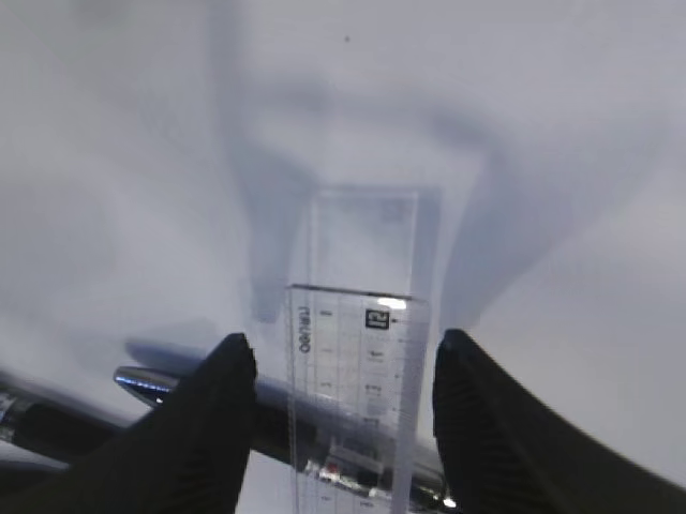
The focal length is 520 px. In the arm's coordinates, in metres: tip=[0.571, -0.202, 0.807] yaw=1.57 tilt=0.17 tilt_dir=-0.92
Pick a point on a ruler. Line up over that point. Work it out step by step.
Ruler: at (353, 365)
Where the gripper would land: (339, 346)
Error right in the picture ≈ 0.003 m
Error up in the picture ≈ 0.002 m
Picture right, in the arm's axes = (cos(yaw), sin(yaw)) = (cos(1.57), sin(1.57)) = (0.001, 1.000)
Picture up, in the arm's axes = (-sin(yaw), cos(yaw)) = (-1.000, 0.001)
Move = error right × picture right + error up × picture up = 0.003 × (0.001, 1.000) + 0.002 × (-1.000, 0.001) = (-0.002, 0.003) m
New position = tip + move = (0.571, -0.202) + (-0.002, 0.003) = (0.569, -0.199) m
Distance to move = √((-0.002)² + 0.003²) = 0.004 m
Lined up before moving (within 0.02 m)? 0.004 < 0.02, so yes
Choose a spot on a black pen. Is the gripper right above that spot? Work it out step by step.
Black pen: at (274, 431)
Where the gripper would land: (339, 346)
Error right in the picture ≈ -0.017 m
Error up in the picture ≈ -0.029 m
Picture right, in the arm's axes = (cos(yaw), sin(yaw)) = (cos(1.57), sin(1.57)) = (0.001, 1.000)
Picture up, in the arm's axes = (-sin(yaw), cos(yaw)) = (-1.000, 0.001)
Move = error right × picture right + error up × picture up = -0.017 × (0.001, 1.000) + (-0.029) × (-1.000, 0.001) = (0.029, -0.017) m
New position = tip + move = (0.571, -0.202) + (0.029, -0.017) = (0.600, -0.219) m
Distance to move = √(0.029² + (-0.017)²) = 0.034 m
Lined up (within 0.02 m)? 0.034 ≥ 0.02, so no
